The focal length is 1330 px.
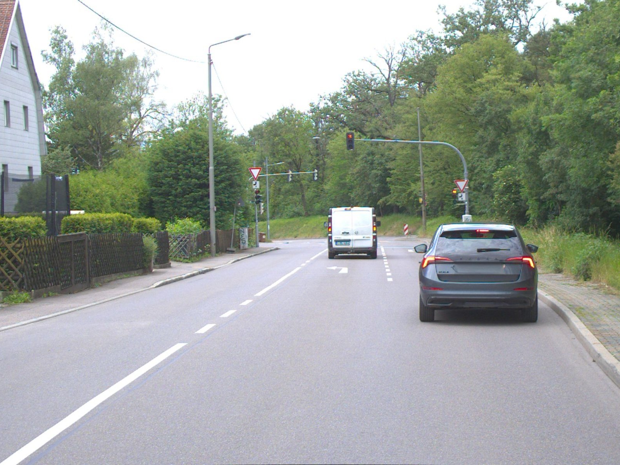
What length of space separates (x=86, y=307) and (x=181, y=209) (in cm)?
3378

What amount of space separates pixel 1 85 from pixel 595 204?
27.7 metres

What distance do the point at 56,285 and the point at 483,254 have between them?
40.1 ft

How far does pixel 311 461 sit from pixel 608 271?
67.2ft

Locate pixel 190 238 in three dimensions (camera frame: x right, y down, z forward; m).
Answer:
(-4.50, 0.24, 49.85)

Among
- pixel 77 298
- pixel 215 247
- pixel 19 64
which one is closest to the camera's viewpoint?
pixel 77 298

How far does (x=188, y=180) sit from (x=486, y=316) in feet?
139

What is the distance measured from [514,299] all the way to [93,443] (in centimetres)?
976

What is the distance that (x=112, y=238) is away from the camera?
3433 cm

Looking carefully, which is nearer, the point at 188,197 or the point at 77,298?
the point at 77,298

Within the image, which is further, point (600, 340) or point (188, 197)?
point (188, 197)

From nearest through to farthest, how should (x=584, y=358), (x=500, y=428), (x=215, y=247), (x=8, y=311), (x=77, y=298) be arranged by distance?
(x=500, y=428), (x=584, y=358), (x=8, y=311), (x=77, y=298), (x=215, y=247)

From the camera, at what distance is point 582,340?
17.4m

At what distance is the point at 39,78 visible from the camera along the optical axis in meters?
68.0

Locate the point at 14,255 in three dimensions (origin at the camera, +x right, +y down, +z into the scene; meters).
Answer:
(-5.86, 0.45, 26.36)

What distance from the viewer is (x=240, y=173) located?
60.7 metres

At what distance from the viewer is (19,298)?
85.6ft

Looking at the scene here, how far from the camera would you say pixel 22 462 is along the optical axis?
881 cm

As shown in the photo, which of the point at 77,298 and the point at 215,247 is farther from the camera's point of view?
the point at 215,247

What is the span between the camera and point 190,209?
5970 cm

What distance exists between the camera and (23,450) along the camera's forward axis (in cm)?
919

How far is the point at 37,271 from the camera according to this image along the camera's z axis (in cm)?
2620

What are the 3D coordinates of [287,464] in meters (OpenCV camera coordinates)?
(-0.15, 1.51, 8.73)
